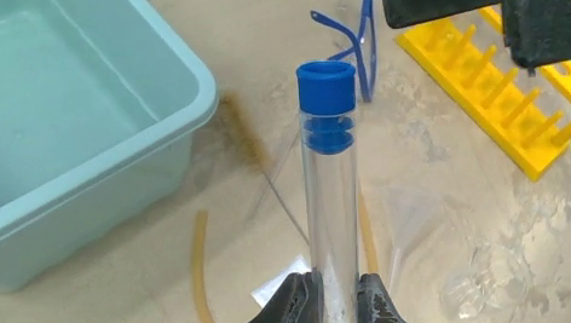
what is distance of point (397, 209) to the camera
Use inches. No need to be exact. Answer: Roughly 20 inches.
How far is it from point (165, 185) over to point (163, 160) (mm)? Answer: Roughly 54 millimetres.
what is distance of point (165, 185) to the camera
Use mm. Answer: Roughly 451 millimetres.
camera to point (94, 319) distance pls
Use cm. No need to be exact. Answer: Roughly 42 centimetres.
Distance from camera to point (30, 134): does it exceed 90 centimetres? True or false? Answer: False.
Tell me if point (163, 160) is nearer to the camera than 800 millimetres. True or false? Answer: True.
